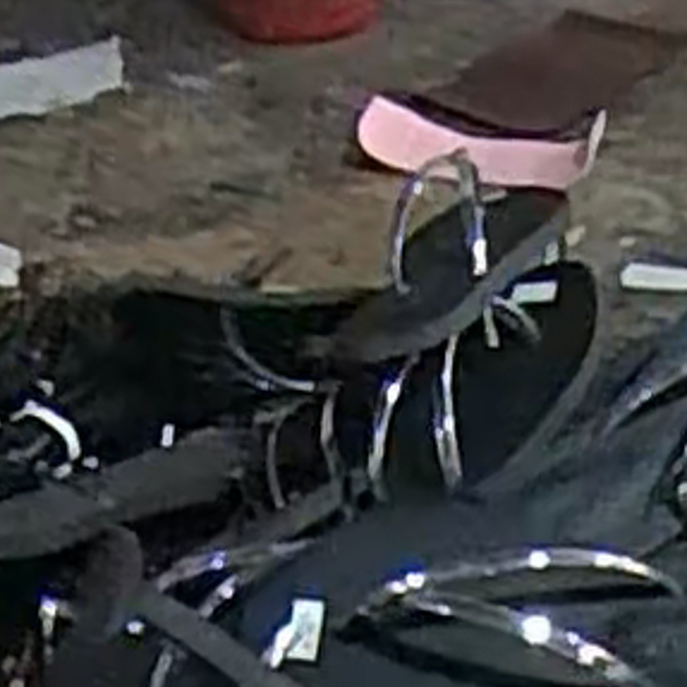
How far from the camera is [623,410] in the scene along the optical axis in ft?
2.544

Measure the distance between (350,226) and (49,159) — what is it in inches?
12.22

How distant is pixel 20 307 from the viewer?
1261mm

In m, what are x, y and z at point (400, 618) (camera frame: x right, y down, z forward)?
(0.023, 0.110, 0.659)

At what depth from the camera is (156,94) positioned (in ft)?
5.452

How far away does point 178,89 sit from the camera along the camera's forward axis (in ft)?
5.454

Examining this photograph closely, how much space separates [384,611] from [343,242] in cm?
75.4

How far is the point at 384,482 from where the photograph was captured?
811mm

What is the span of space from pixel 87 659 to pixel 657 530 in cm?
32.9

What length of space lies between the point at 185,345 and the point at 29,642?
0.246 metres

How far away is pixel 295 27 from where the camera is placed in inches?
76.34

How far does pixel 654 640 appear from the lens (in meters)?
0.658

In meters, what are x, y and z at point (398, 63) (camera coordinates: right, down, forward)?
(0.063, -0.316, 1.877)

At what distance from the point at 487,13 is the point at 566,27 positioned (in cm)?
9.8

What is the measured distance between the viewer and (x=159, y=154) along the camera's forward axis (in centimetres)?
157.2

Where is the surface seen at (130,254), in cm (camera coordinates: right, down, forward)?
(-17.4, -7.3, 138.3)

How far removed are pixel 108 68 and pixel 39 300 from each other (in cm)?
46.3

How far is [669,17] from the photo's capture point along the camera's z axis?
5.768ft
